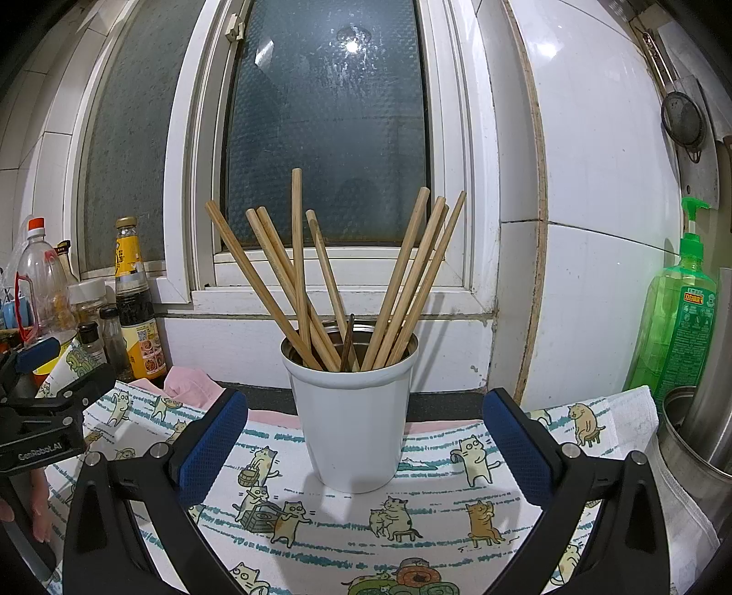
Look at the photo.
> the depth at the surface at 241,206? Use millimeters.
The surface at 241,206 sits about 407 mm away.
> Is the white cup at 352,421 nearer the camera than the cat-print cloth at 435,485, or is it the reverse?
The white cup, it seems.
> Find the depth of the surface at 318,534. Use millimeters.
About 150 mm from the camera.
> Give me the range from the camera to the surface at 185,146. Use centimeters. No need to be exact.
It's about 31 cm away.
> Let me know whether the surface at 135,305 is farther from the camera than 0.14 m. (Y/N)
Y
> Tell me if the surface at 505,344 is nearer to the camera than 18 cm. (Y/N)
N
